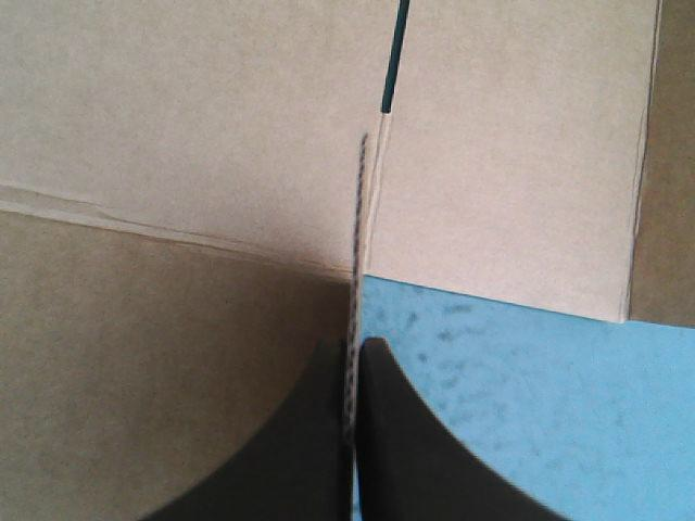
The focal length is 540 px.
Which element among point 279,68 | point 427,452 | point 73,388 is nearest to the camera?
point 427,452

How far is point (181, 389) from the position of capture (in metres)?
0.179

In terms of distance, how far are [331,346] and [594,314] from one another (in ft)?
0.466

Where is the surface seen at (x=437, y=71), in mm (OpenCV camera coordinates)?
(36, -65, 211)

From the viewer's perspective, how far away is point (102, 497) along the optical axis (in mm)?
171

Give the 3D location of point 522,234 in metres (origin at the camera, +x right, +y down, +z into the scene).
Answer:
(0.069, 0.000, 0.211)

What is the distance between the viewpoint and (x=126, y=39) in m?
0.189

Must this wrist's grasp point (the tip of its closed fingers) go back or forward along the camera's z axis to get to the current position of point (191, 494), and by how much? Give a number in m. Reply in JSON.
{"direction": "back", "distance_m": 0.058}

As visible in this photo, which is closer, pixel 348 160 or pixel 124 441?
pixel 124 441

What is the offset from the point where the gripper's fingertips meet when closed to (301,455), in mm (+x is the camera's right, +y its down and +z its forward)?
(-7, -2, -48)

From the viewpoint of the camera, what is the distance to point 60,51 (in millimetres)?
184

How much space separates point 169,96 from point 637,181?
187mm

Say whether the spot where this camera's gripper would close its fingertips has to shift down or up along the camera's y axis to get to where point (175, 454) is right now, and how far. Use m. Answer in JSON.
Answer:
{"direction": "down", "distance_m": 0.040}

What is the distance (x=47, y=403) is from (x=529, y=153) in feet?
0.634

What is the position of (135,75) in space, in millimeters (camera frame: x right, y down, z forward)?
(-73, -56, 188)

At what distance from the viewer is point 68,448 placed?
0.171 metres

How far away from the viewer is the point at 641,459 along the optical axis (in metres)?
0.210

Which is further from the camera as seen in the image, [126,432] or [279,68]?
[279,68]

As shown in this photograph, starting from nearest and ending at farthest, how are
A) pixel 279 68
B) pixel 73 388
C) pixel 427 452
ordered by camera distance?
1. pixel 427 452
2. pixel 73 388
3. pixel 279 68

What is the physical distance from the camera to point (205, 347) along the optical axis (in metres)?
0.182

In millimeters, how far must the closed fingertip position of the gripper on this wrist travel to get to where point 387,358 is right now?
18

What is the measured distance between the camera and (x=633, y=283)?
0.217 meters

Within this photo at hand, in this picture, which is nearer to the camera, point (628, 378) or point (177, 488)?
point (177, 488)

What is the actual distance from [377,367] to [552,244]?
0.444ft

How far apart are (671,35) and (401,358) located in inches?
7.15

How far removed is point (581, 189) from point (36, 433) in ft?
0.700

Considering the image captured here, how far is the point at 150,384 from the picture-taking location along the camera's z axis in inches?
6.98
